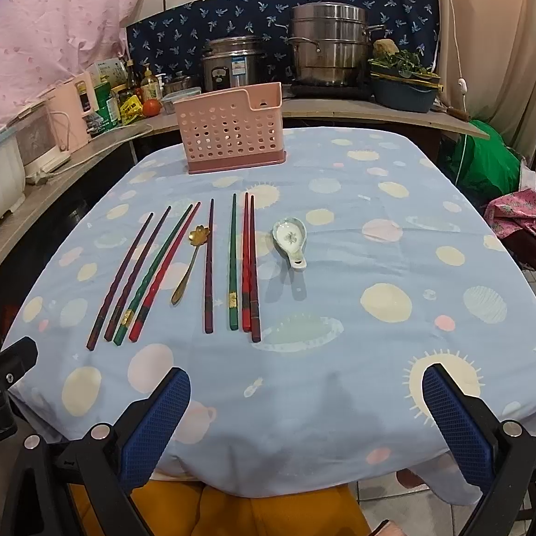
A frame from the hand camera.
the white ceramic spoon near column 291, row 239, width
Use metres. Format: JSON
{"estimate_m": 0.034}
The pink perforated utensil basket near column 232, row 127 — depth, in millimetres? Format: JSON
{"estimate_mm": 416}
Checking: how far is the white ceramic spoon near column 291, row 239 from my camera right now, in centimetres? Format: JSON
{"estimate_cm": 31.5}
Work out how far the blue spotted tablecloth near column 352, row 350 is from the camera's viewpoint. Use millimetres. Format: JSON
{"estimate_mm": 222}
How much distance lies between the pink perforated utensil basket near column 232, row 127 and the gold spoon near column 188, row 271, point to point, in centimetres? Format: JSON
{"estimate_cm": 28.2}
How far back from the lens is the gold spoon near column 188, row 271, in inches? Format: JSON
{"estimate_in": 11.5}
